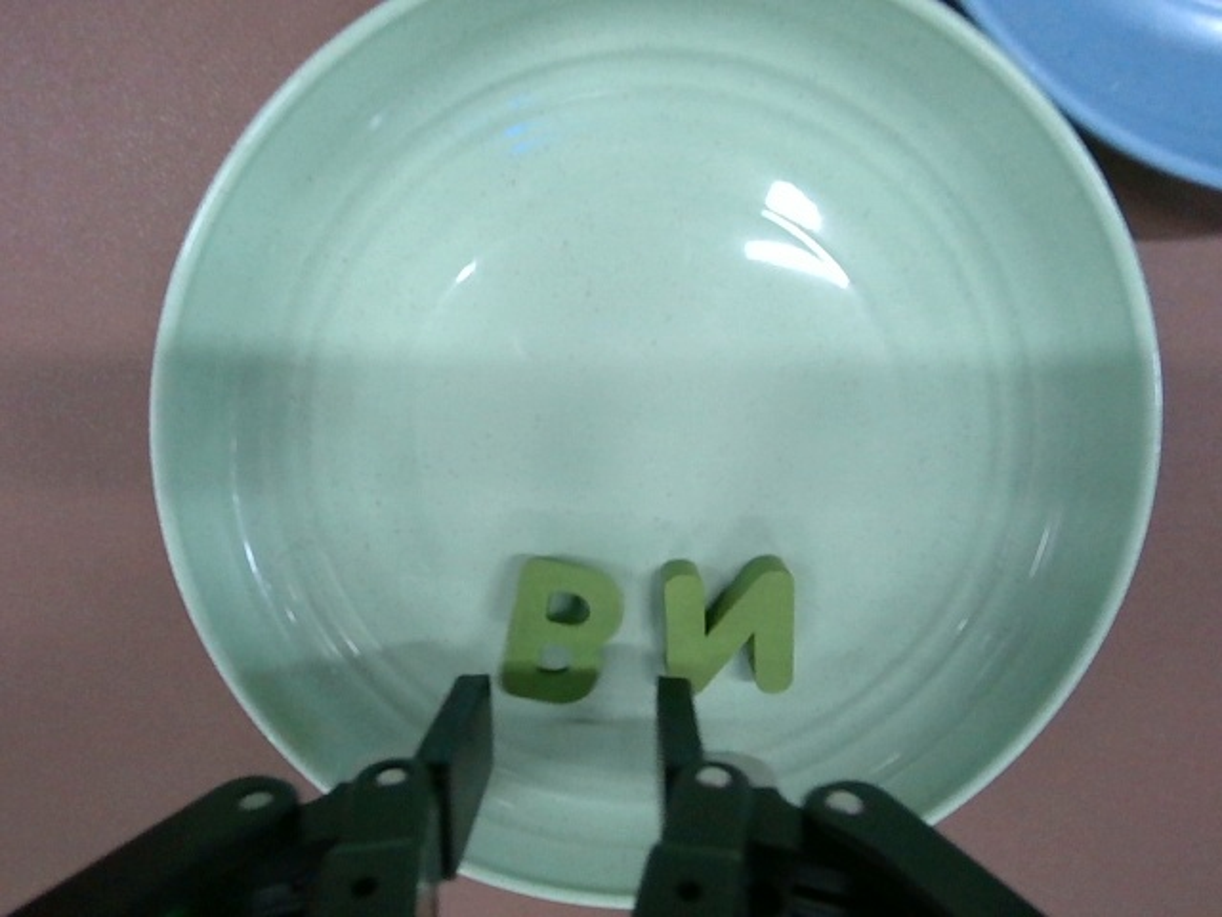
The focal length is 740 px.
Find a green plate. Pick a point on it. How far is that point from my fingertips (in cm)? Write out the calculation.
Where the fingertips would meet: pixel (570, 746), depth ≈ 16.4 cm
Green plate: pixel (625, 287), depth ≈ 15.8 cm
Forward = object depth − fingertip depth = 15.8 − 16.4 = -0.6 cm
Right of the fingertips ≈ 1.2 cm
Down from the fingertips ≈ -10.0 cm
Distance = √(forward² + right² + down²) = √((-0.6)² + 1.2² + (-10.0)²) = 10.1 cm
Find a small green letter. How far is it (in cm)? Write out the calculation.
Pixel: (569, 606)
Edge pixels: (549, 702), (577, 563)
Size in the image = √((577 − 549)² + (702 − 563)²) = 142 px
Real size ≈ 3.4 cm
Distance = focal length × real size / size in the image = 740 × 3.4 / 142 = 17.7 cm
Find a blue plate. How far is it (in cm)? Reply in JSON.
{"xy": [1131, 67], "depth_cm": 13.9}
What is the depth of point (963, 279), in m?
0.155
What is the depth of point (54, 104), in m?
0.154
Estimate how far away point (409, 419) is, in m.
0.164
